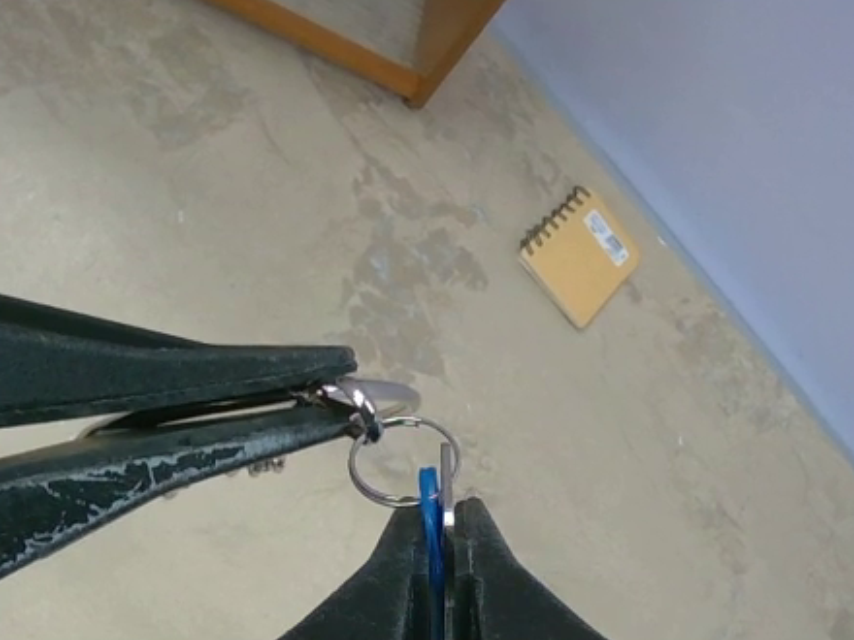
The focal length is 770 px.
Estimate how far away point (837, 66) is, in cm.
54.8
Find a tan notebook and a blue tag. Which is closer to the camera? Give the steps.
Tan notebook: pixel (581, 255), depth ≈ 63.2 cm
Blue tag: pixel (429, 487), depth ≈ 13.2 cm
Depths: 13.2 < 63.2
Answer: blue tag
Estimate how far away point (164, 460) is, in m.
0.121
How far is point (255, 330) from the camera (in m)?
0.499
